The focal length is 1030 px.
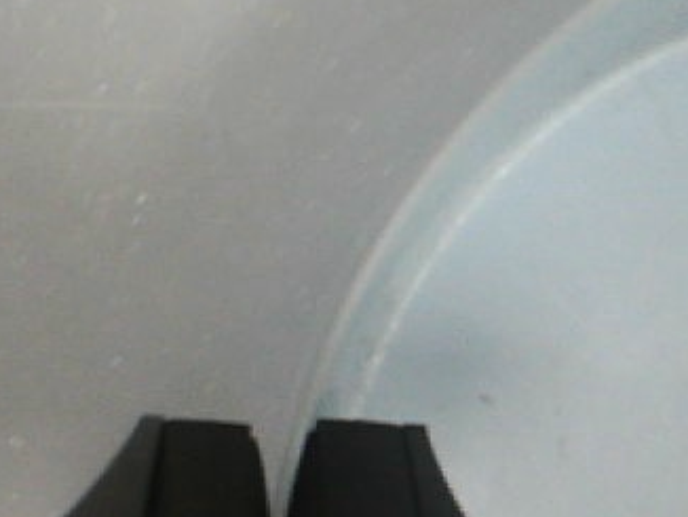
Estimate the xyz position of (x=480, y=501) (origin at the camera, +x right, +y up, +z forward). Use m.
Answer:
(0.019, -0.034, 0.147)

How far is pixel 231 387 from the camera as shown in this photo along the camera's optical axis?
0.144 m

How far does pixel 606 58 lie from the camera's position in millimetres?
146

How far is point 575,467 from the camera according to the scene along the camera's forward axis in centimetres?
15.0

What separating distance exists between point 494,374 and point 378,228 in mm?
26

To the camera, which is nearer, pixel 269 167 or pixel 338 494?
pixel 338 494

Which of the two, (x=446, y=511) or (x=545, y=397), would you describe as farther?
(x=545, y=397)

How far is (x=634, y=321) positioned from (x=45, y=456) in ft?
0.275

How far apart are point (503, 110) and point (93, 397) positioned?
0.223ft

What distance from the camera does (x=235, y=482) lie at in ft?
0.334

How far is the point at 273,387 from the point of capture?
0.476 feet

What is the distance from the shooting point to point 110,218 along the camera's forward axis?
0.136 metres

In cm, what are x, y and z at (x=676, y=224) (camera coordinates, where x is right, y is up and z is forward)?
(4.7, 0.5, 15.0)

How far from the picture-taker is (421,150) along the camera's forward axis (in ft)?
0.480

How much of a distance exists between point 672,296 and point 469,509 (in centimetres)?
4.2

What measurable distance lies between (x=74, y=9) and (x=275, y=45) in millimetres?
26

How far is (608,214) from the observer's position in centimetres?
14.8

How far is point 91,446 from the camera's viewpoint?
13.9 cm

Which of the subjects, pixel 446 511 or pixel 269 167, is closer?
pixel 446 511

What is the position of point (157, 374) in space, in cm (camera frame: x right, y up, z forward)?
(-2.6, -1.6, 14.0)

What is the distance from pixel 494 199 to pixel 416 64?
2.2cm
